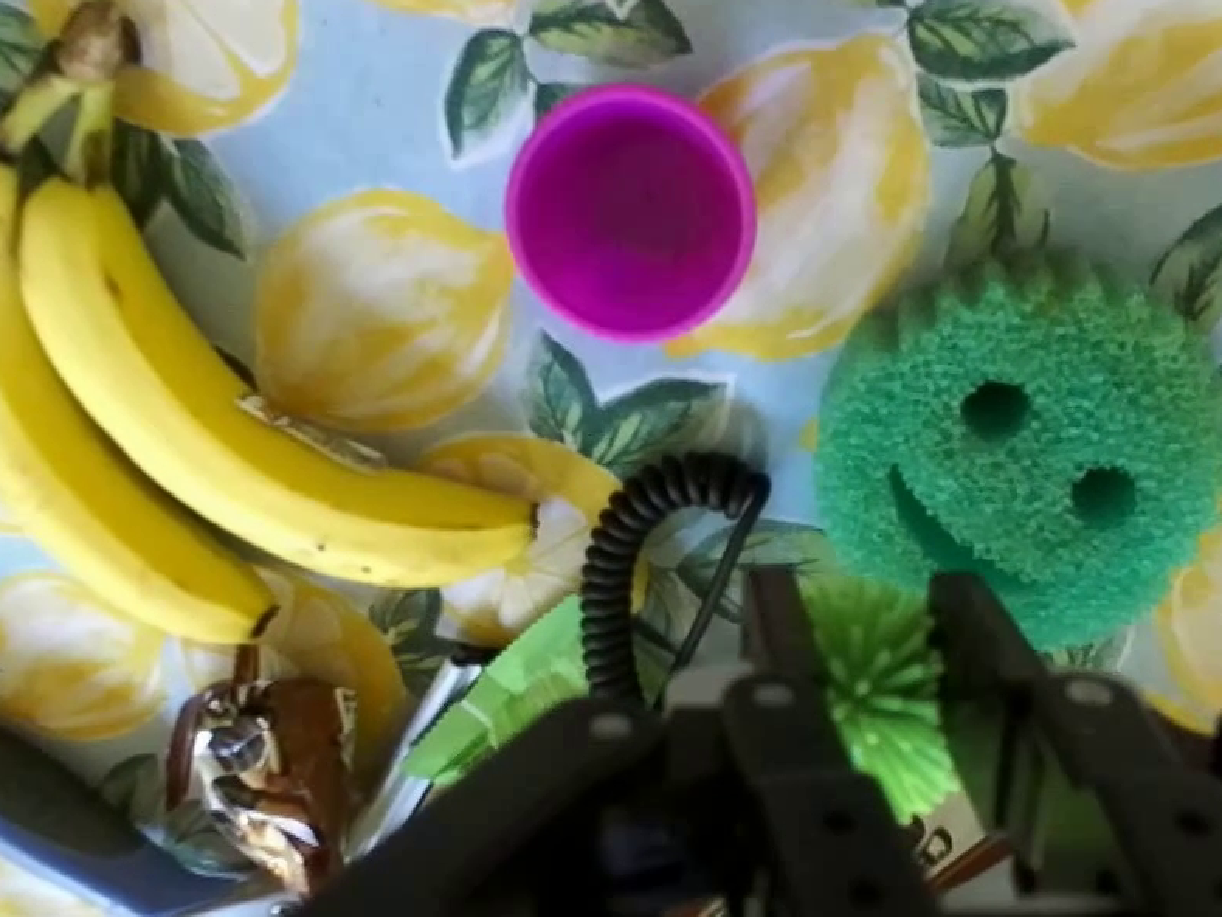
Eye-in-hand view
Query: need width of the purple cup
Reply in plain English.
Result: Something like 6.0 centimetres.
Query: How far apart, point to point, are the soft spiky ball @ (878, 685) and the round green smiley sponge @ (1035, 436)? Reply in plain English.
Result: The distance is about 12.5 centimetres.
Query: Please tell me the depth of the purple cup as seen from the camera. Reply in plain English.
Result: It's roughly 29.0 centimetres from the lens.
